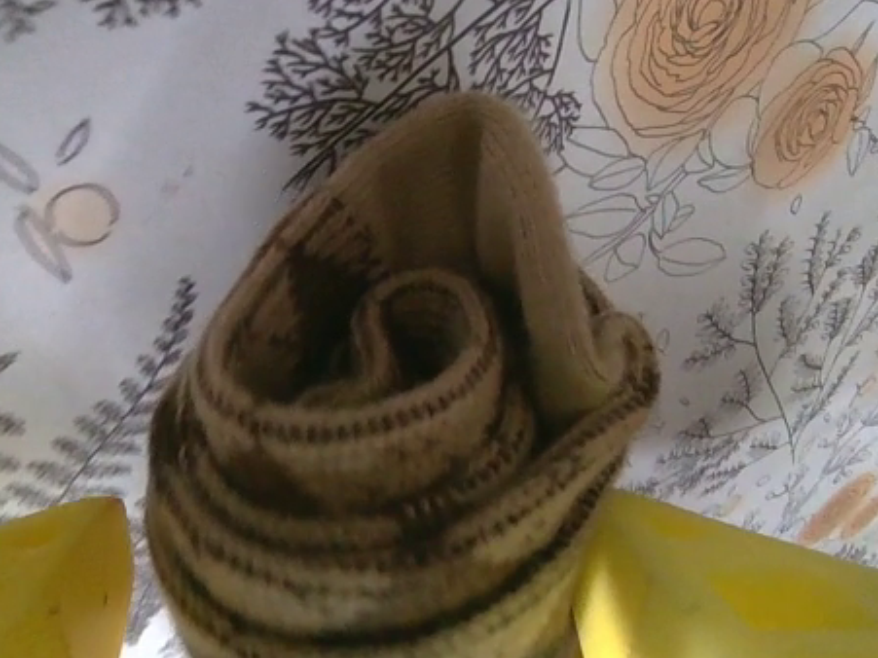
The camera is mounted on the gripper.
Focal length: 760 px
Tell me the horizontal and vertical moves to align the end effector with the brown-and-tan argyle sock @ 388,409. [mm] right: 3, up: 26
Depth reading at the brown-and-tan argyle sock @ 388,409 (mm)? 74
